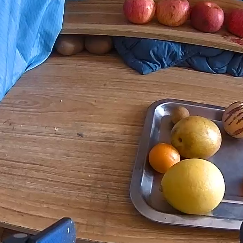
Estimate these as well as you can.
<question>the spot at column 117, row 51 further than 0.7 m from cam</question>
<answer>No.</answer>
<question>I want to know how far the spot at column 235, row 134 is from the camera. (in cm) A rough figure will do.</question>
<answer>32 cm.</answer>
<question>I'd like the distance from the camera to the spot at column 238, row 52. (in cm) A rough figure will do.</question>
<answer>46 cm.</answer>
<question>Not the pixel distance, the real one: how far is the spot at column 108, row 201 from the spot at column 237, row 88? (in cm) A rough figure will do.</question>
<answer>32 cm.</answer>
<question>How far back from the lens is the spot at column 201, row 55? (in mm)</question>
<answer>473 mm.</answer>
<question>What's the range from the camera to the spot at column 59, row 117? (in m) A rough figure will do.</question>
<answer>0.37 m.</answer>
